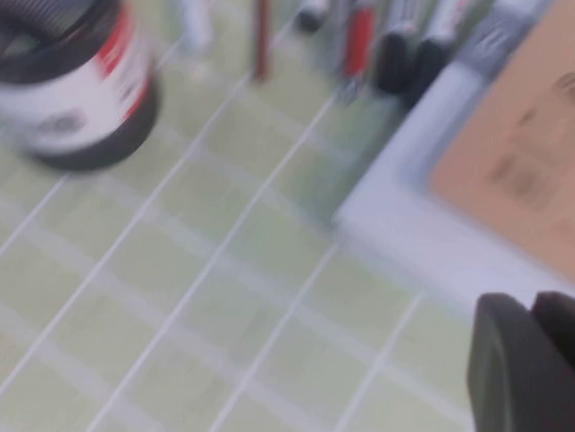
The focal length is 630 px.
What's the depth to the spot at pixel (293, 60) in centimeters?
35.9
Is the spot at pixel (541, 384) more remote from the camera than the spot at pixel (337, 283)? (yes/no)
no
Now find how far the spot at pixel (337, 283) is from the spot at pixel (567, 59). I need it in centimeters.
15.8
